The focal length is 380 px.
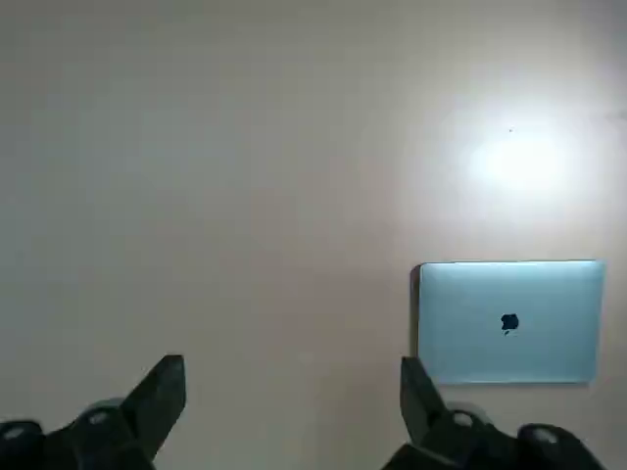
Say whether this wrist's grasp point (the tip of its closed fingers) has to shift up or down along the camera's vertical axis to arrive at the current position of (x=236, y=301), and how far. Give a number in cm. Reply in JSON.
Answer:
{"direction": "down", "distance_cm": 5.1}

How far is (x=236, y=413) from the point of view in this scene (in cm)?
66.3

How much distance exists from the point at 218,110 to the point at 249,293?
299 millimetres

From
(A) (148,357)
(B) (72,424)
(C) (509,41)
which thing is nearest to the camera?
(B) (72,424)

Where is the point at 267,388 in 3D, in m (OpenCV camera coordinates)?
(-0.082, 0.256, 0.657)

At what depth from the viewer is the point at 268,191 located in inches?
24.11

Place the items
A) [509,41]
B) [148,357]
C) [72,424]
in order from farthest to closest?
[148,357]
[509,41]
[72,424]

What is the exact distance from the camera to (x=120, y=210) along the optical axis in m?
0.618

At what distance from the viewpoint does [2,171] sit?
2.007 feet

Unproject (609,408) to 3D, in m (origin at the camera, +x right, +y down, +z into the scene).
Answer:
(0.513, 0.294, 0.658)

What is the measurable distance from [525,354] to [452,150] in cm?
36.4

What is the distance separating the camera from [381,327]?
25.25 inches

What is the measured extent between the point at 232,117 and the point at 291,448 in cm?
57.7

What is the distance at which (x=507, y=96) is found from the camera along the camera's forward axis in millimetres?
589

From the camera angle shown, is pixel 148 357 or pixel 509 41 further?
pixel 148 357

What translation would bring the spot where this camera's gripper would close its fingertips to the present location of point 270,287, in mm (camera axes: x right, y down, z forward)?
(-66, 28, 477)

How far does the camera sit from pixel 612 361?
0.647 m

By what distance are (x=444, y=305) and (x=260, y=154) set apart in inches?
15.26

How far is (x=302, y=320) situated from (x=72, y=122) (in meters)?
0.488

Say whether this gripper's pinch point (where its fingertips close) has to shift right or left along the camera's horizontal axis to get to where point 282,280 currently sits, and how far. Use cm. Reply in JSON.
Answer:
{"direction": "left", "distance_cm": 4.6}

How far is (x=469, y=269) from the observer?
61.6 cm

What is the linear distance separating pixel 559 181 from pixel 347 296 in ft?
1.277

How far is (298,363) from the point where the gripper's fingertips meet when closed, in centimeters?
52.0

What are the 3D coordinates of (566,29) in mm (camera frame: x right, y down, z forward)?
(383, -321, 575)

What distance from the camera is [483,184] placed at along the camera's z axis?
60.8 centimetres

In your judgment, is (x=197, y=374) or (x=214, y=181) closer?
(x=214, y=181)

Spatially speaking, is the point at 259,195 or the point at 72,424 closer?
the point at 72,424
